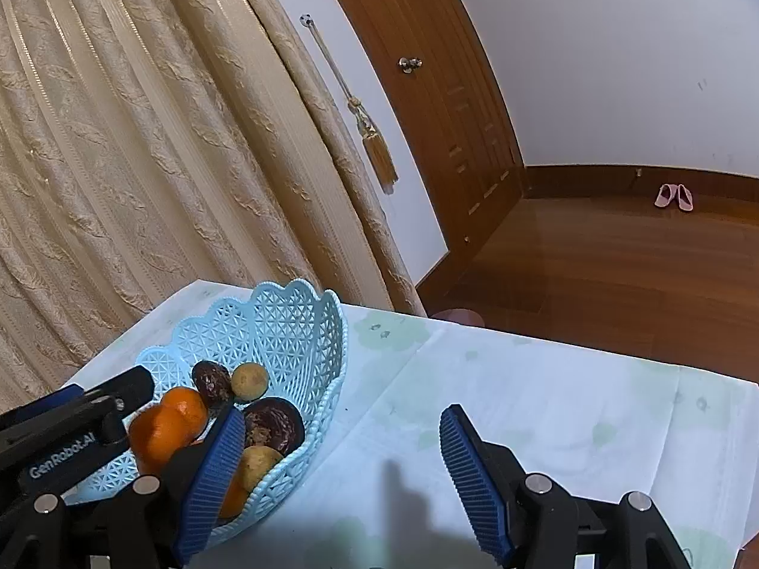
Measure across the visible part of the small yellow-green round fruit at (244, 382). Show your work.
Physical size ≈ 2.6 cm
Opposite edges: (230, 382), (268, 382)
Size in the image = 268 − 230 = 38 px
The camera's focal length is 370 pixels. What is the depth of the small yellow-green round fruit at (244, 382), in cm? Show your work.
Depth = focal length × physical size ÷ size in the image = 370 × 2.6 ÷ 38 = 25.3 cm
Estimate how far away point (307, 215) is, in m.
0.90
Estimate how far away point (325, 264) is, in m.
0.97
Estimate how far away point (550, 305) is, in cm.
125.1
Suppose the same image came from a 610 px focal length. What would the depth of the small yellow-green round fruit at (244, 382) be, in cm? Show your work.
Depth = focal length × physical size ÷ size in the image = 610 × 2.6 ÷ 38 = 41.7 cm
